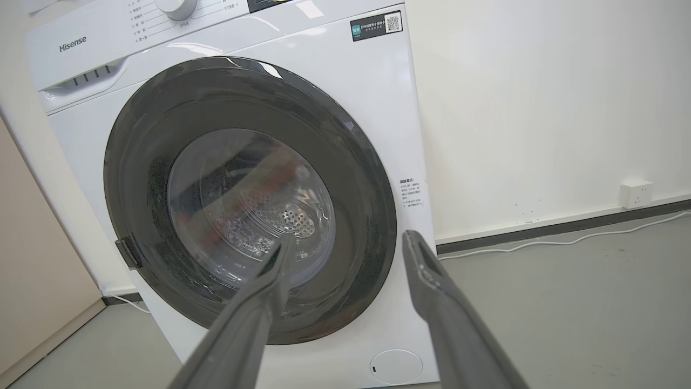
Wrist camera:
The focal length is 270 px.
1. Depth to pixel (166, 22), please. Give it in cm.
33.6
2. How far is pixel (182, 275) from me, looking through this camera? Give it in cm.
45.8
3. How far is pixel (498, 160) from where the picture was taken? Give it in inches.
30.2
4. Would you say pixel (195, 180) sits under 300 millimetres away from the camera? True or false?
False.
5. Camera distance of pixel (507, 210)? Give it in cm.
82.0
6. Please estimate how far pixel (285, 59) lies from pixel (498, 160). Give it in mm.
685
